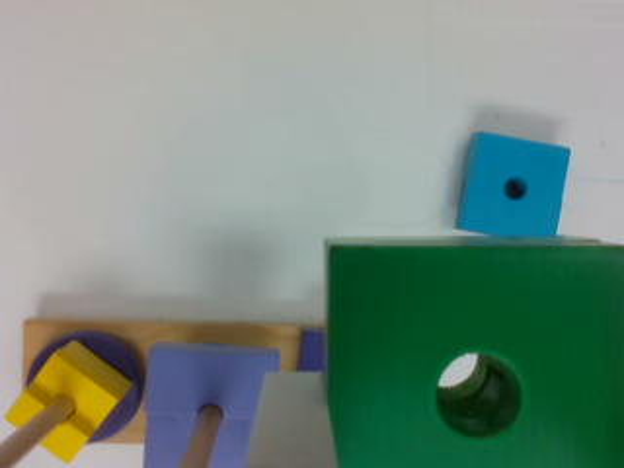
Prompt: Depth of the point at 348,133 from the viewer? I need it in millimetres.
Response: 448 mm.

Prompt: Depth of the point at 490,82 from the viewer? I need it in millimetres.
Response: 452 mm.

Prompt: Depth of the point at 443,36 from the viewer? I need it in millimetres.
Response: 449 mm.

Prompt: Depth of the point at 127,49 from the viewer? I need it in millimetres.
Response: 439 mm.

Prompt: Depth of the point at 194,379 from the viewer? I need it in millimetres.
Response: 355 mm.

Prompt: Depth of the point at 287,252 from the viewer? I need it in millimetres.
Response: 446 mm.

